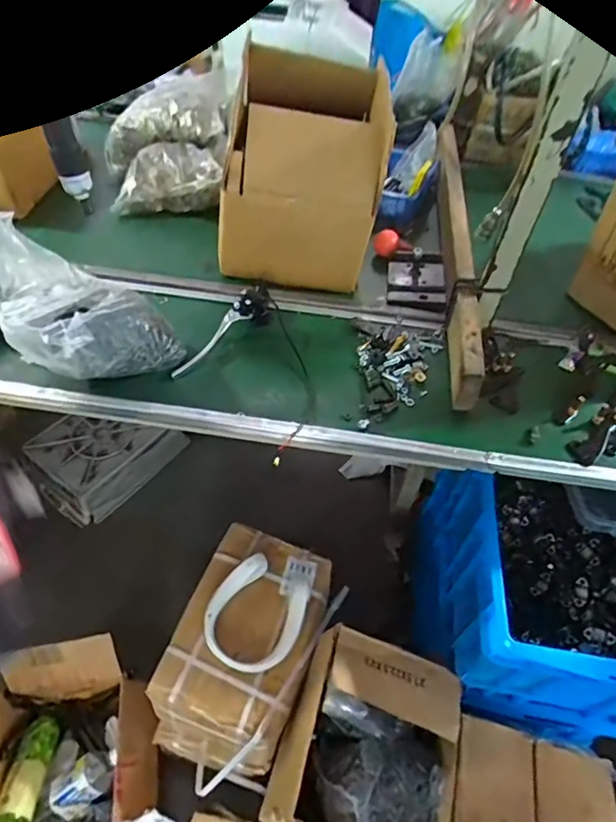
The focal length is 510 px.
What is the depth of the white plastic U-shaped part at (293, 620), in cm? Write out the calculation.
Endpoints: (263, 553), (229, 669)
Physical size ≈ 21.8 cm
Size in pixels = √((263 - 229)² + (669 - 553)²) = 121 px
Depth = focal length × physical size / size in pixels = 510 × 21.8 / 121 = 91.9 cm
